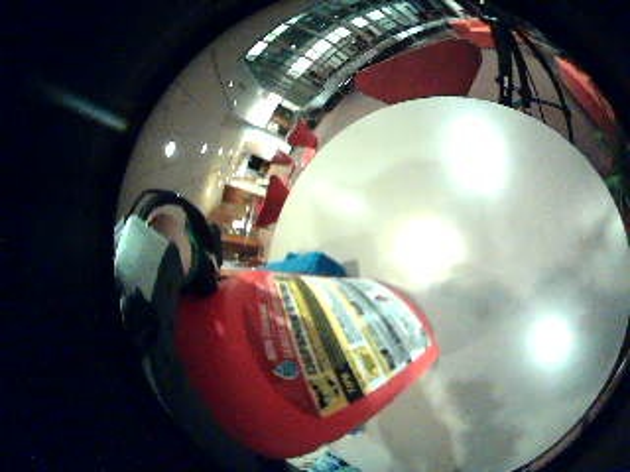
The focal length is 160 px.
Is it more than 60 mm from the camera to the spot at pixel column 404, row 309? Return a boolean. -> true
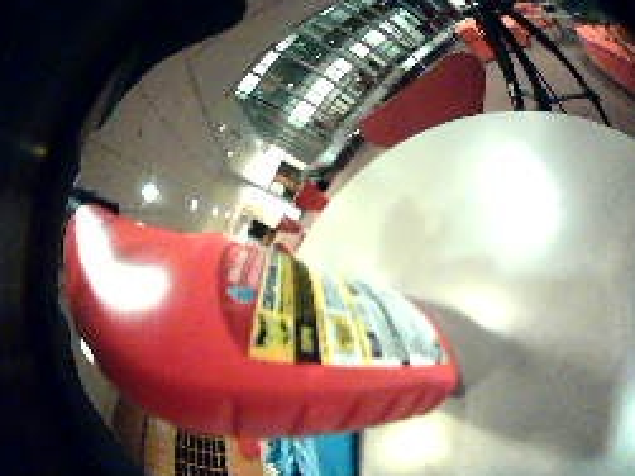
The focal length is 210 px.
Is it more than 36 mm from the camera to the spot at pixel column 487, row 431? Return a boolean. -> true
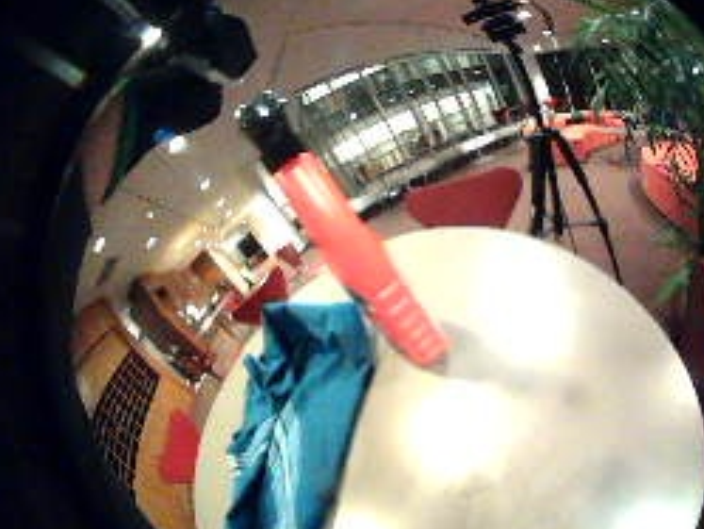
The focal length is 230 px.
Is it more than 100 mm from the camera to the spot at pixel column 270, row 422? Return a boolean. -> true
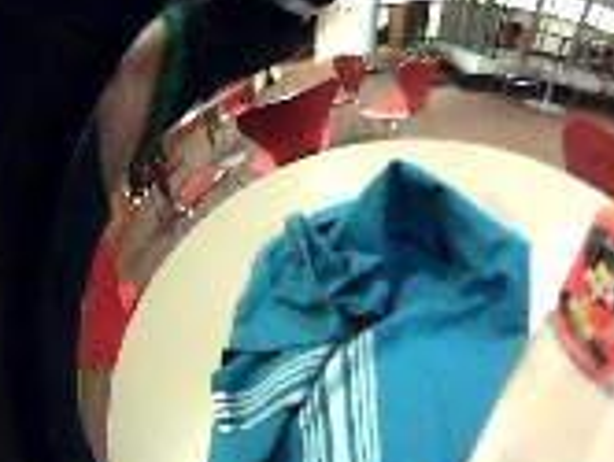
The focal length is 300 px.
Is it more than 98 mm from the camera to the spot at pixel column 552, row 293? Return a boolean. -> true
